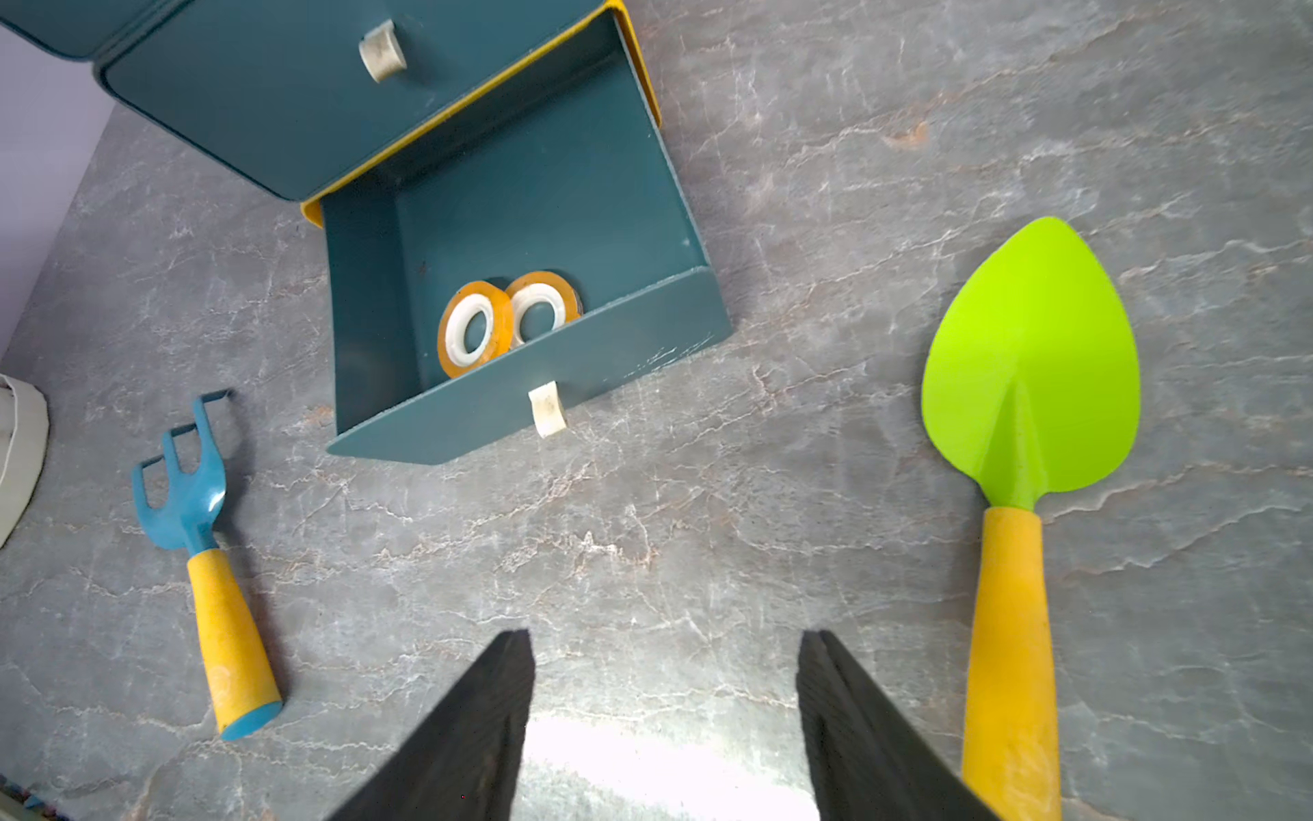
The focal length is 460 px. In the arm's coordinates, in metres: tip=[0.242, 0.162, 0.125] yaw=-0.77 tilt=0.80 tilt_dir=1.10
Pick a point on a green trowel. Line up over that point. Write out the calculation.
Green trowel: pixel (1030, 371)
Spot straight below the gripper: (737, 603)
Error right in the image ≈ 0.122 m
Error up in the image ≈ 0.087 m
Image right, in the arm's axes = (cos(yaw), sin(yaw)) = (cos(-0.77), sin(-0.77)) = (0.718, -0.696)
Image up, in the arm's axes = (-sin(yaw), cos(yaw)) = (0.696, 0.718)
Move = error right · image right + error up · image up = 0.122 · (0.718, -0.696) + 0.087 · (0.696, 0.718) = (0.148, -0.022) m
Goal = tip + move = (0.242, 0.162) + (0.148, -0.022) = (0.390, 0.140) m
Distance to move = √(0.148² + (-0.022)²) = 0.150 m
Lined up before the move (within 0.02 m)? 0.150 ≥ 0.02, so no
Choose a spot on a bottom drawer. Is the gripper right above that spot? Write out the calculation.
Bottom drawer: pixel (624, 357)
Spot straight below the gripper: (737, 603)
Error right in the image ≈ -0.044 m
Error up in the image ≈ 0.100 m
Image right, in the arm's axes = (cos(yaw), sin(yaw)) = (cos(-0.77), sin(-0.77)) = (0.718, -0.696)
Image up, in the arm's axes = (-sin(yaw), cos(yaw)) = (0.696, 0.718)
Move = error right · image right + error up · image up = -0.044 · (0.718, -0.696) + 0.100 · (0.696, 0.718) = (0.038, 0.102) m
Goal = tip + move = (0.242, 0.162) + (0.038, 0.102) = (0.280, 0.264) m
Distance to move = √(0.038² + 0.102²) = 0.109 m
Lined up (within 0.02 m)? 0.109 ≥ 0.02, so no
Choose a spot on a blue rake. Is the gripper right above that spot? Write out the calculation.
Blue rake: pixel (189, 497)
Spot straight below the gripper: (737, 603)
Error right in the image ≈ -0.333 m
Error up in the image ≈ 0.045 m
Image right, in the arm's axes = (cos(yaw), sin(yaw)) = (cos(-0.77), sin(-0.77)) = (0.718, -0.696)
Image up, in the arm's axes = (-sin(yaw), cos(yaw)) = (0.696, 0.718)
Move = error right · image right + error up · image up = -0.333 · (0.718, -0.696) + 0.045 · (0.696, 0.718) = (-0.208, 0.264) m
Goal = tip + move = (0.242, 0.162) + (-0.208, 0.264) = (0.034, 0.426) m
Distance to move = √((-0.208)² + 0.264²) = 0.336 m
Lined up (within 0.02 m)? 0.336 ≥ 0.02, so no
